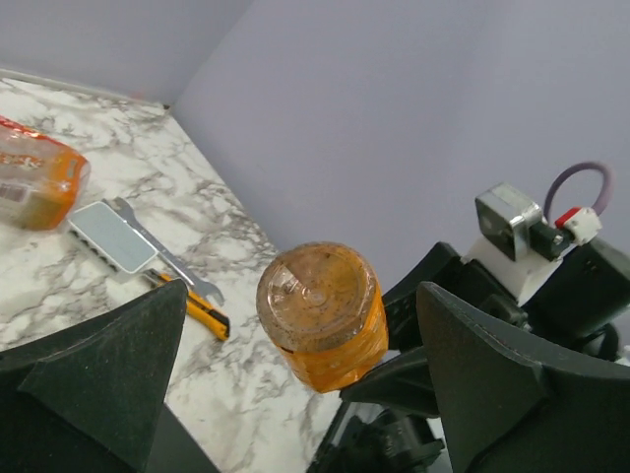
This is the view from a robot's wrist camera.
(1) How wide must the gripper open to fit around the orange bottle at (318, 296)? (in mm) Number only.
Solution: 58
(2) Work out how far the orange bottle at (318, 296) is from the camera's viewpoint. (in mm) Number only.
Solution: 189
